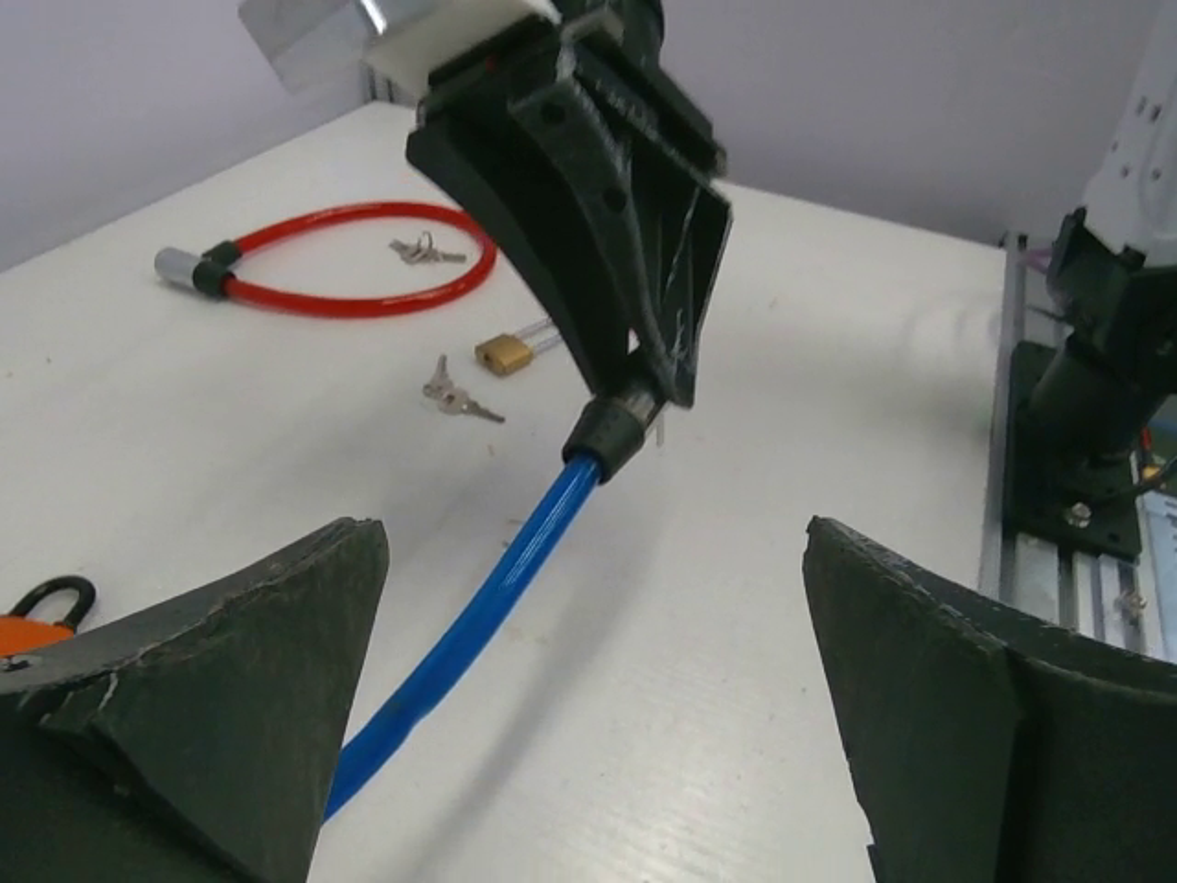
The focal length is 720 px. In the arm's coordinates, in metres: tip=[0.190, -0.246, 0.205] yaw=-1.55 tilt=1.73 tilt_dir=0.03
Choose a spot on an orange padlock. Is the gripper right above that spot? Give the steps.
Orange padlock: at (30, 633)
Spot straight below the gripper: (572, 862)
Offset right in the picture ≈ -0.236 m
Offset up in the picture ≈ 0.073 m
Picture right, in the arm's axes = (cos(yaw), sin(yaw)) = (cos(-1.55), sin(-1.55)) = (0.021, -1.000)
Picture up, in the arm's axes = (-sin(yaw), cos(yaw)) = (1.000, 0.021)
Move = offset right * picture right + offset up * picture up = -0.236 * (0.021, -1.000) + 0.073 * (1.000, 0.021) = (0.068, 0.238) m
Goal = tip + move = (0.190, -0.246) + (0.068, 0.238) = (0.258, -0.008) m
Length of the move = sqrt(0.068^2 + 0.238^2) = 0.248 m
Lined up (within 0.02 m)? 0.248 >= 0.02, so no
